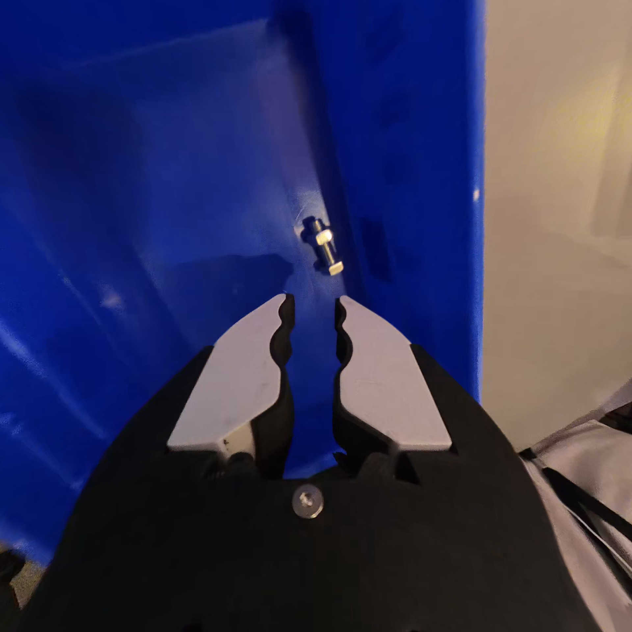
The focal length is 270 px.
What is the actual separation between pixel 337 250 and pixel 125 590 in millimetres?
185

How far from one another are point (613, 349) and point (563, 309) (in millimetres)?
126

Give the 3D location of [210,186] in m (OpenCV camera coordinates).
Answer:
(-0.064, -0.079, 0.161)

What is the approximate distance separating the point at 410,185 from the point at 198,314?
155mm

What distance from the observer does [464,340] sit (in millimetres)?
128

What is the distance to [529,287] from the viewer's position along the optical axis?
0.836 feet

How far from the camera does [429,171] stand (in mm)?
108

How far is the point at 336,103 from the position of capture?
149 mm

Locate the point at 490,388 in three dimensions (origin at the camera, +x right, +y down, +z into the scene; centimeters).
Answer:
(19.9, 8.2, 30.3)

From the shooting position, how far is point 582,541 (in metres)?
0.34

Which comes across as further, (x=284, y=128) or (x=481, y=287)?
(x=284, y=128)

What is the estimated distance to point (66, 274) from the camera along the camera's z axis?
0.16m

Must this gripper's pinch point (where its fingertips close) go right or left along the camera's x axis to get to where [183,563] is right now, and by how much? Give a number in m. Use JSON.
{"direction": "left", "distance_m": 0.021}

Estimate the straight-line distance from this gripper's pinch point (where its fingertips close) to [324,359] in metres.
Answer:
0.10

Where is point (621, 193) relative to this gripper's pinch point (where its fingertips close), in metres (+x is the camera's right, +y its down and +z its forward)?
(0.272, -0.100, 0.092)

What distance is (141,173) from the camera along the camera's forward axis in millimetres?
150

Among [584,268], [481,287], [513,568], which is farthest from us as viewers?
[584,268]

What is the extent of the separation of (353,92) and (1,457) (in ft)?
0.74

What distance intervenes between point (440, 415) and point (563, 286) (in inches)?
11.61

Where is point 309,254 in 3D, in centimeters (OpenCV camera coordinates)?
(-0.5, -4.5, 19.2)

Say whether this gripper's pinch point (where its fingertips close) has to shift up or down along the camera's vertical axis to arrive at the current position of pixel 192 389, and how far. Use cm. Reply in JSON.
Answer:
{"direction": "down", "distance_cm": 3.1}

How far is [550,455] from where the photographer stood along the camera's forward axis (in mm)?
398

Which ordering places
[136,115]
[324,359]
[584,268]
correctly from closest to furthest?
[136,115], [324,359], [584,268]

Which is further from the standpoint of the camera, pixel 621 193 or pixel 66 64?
pixel 621 193

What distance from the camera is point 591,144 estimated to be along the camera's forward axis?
21.0 centimetres

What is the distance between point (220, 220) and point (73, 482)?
0.524 ft
